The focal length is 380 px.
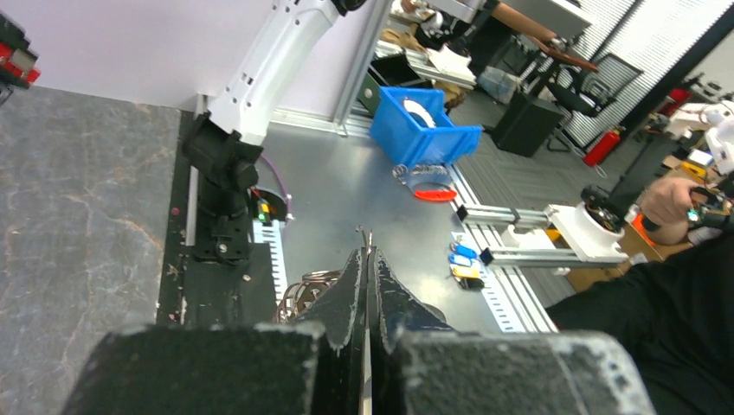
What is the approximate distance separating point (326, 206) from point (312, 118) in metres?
0.266

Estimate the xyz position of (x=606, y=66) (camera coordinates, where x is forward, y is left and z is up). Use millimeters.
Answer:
(3501, -2206, 1348)

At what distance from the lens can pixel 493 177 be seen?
2.734 metres

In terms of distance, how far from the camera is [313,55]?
0.737 meters

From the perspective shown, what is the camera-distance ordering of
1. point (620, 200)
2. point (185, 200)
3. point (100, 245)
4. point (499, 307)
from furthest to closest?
point (620, 200) > point (499, 307) > point (185, 200) > point (100, 245)

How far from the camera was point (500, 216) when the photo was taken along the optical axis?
0.796 metres

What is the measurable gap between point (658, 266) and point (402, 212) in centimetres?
66.1

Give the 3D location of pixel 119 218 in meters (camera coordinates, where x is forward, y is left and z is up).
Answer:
(0.486, 0.333, -0.013)

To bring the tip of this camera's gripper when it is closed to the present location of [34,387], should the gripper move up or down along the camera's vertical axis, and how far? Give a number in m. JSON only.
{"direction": "down", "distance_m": 0.144}

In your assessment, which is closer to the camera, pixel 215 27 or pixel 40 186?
pixel 40 186

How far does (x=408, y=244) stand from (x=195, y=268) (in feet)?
1.133

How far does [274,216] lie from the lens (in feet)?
1.926

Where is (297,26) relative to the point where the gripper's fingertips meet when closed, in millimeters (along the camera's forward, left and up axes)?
(276, 85, 227)

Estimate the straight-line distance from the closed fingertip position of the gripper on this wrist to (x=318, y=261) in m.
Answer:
0.423

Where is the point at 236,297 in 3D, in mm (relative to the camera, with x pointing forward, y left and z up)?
(468, 171, -113)

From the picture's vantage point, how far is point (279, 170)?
672 millimetres

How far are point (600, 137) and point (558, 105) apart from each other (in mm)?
825

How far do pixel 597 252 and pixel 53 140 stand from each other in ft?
3.265

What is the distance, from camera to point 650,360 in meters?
0.792

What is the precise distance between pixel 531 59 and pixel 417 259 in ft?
13.002

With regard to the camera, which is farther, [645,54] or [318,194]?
[645,54]

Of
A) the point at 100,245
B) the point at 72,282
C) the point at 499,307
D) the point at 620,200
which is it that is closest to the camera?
the point at 72,282

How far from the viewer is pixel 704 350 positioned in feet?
2.503

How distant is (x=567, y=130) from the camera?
399.8 centimetres

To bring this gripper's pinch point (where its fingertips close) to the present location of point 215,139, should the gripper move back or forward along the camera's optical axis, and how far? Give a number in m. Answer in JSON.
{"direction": "forward", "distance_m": 0.303}

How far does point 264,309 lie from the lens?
1.544 ft

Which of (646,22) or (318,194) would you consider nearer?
(318,194)
